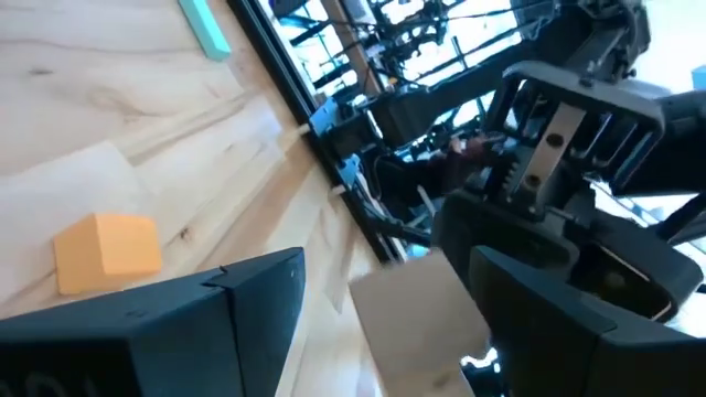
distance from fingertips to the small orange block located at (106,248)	5.2 in
